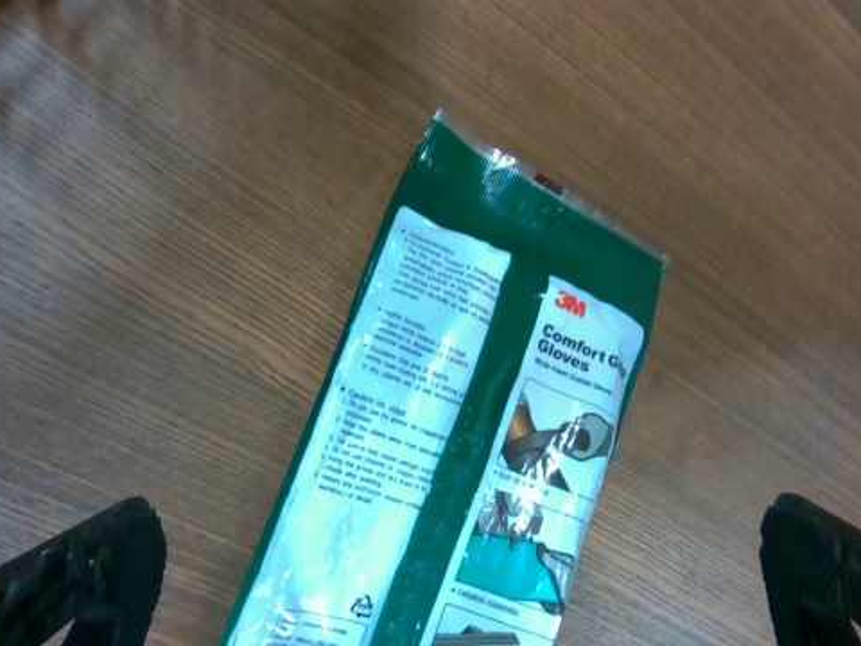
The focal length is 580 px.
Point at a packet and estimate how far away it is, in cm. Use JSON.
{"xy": [418, 549], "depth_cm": 22.1}
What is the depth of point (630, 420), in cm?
28.0
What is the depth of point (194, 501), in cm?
20.6
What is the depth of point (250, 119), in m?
0.228
